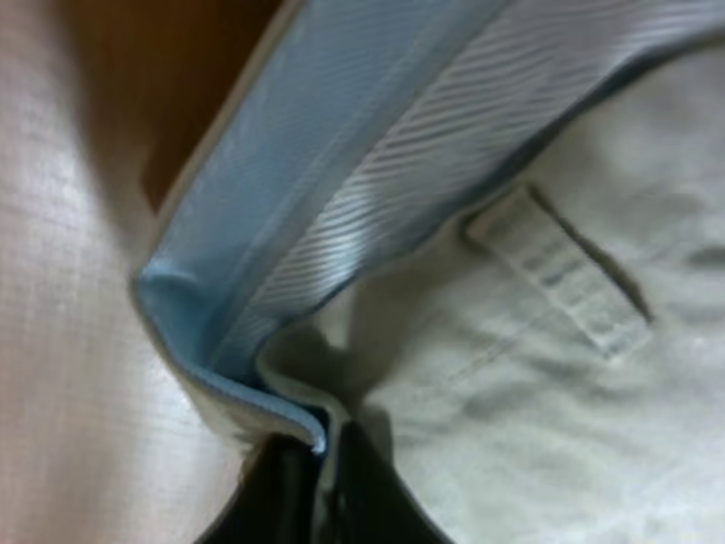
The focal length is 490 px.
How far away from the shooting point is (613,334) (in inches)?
4.50

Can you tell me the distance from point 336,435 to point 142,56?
0.07 meters

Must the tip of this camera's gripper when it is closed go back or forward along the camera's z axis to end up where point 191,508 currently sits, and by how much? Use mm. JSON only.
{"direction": "forward", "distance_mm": 31}

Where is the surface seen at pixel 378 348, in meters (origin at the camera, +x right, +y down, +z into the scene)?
(0.003, 0.016, 0.104)

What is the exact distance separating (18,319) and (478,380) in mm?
95

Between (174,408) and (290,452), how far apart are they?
0.122 ft

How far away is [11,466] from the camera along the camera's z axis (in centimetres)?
10.3

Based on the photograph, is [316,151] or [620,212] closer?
[316,151]

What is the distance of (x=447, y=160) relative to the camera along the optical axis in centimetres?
8.2

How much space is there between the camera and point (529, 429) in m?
0.13

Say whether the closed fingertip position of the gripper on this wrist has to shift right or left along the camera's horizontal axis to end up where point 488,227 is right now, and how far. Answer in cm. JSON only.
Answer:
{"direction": "right", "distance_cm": 3.2}

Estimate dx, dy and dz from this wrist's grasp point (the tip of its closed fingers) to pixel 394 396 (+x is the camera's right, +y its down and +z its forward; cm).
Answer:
(1.6, -0.6, 1.6)

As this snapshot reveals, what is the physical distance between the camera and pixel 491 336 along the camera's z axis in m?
0.11

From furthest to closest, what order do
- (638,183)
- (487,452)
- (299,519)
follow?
(487,452)
(638,183)
(299,519)

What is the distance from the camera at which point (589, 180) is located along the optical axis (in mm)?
92

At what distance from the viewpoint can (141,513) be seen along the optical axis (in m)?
0.12

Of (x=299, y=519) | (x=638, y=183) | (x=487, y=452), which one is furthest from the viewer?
(x=487, y=452)

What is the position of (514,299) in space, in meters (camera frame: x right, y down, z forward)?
(0.031, 0.006, 0.104)

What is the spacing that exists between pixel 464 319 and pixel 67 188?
0.254 ft

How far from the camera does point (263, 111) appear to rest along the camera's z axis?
6.9cm

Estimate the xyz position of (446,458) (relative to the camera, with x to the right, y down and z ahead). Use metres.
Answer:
(0.021, 0.048, 0.128)

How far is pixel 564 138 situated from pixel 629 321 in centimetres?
4.9

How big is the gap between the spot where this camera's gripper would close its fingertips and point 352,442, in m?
0.01

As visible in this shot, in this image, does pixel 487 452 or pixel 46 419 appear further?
pixel 487 452

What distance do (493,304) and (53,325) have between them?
8.5 cm

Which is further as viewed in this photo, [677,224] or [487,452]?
[487,452]

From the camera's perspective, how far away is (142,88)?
64mm
